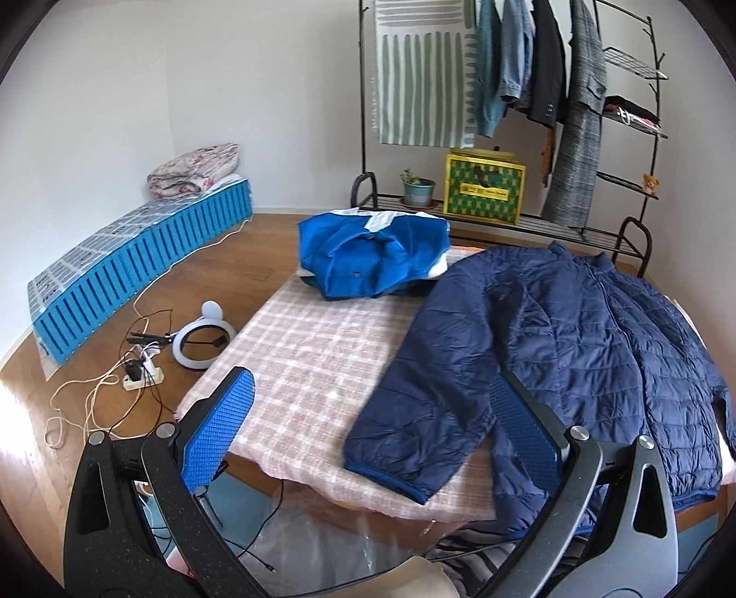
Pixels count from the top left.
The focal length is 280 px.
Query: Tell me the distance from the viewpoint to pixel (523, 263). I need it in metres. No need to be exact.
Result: 0.63 metres
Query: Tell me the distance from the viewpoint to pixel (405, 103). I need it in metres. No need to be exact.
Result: 1.03 metres
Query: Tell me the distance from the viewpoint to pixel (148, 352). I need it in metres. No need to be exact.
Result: 0.83 metres
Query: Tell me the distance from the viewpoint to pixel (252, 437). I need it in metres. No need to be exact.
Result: 0.35 metres
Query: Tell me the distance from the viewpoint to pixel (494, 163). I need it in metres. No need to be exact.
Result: 0.99 metres
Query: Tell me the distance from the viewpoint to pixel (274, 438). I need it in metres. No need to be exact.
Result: 0.35 metres
